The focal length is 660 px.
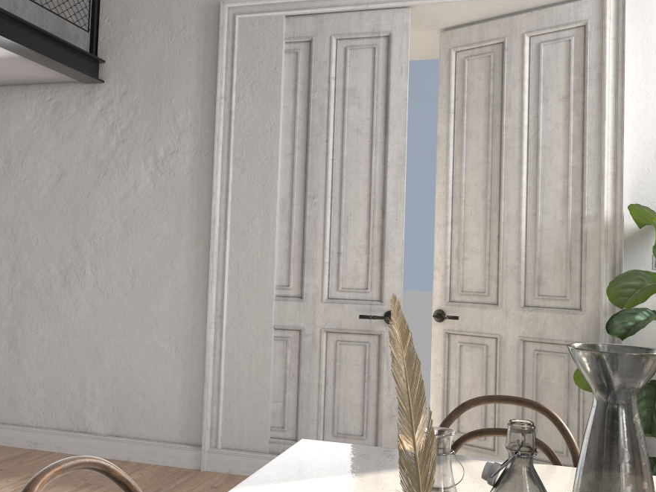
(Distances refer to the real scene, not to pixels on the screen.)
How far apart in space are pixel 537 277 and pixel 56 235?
312 centimetres

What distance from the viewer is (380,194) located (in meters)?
3.90

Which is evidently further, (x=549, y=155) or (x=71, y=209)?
(x=71, y=209)

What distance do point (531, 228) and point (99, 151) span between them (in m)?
2.82

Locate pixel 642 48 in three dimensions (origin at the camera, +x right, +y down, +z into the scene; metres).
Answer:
(1.68, -1.06, 3.47)

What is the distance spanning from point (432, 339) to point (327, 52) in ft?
6.20

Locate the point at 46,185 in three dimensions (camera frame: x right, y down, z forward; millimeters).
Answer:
(-1911, -410, 4542)

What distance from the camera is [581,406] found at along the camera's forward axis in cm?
352

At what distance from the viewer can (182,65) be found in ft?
14.0

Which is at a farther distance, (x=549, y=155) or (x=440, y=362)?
(x=440, y=362)

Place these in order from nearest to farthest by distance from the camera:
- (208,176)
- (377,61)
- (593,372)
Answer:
(593,372)
(377,61)
(208,176)

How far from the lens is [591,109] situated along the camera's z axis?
3.56 m

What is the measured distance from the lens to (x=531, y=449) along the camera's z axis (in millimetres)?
741

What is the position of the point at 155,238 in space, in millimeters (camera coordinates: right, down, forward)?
(-1110, -48, 4280)

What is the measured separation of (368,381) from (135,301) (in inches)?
63.0

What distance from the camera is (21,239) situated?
4584mm

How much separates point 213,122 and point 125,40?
878mm

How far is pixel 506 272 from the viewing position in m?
3.84

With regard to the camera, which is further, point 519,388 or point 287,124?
point 287,124

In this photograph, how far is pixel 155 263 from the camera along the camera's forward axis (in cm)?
427

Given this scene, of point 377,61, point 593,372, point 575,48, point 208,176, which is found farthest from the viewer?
point 208,176

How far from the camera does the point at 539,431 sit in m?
3.69

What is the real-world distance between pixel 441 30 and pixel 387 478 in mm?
3411
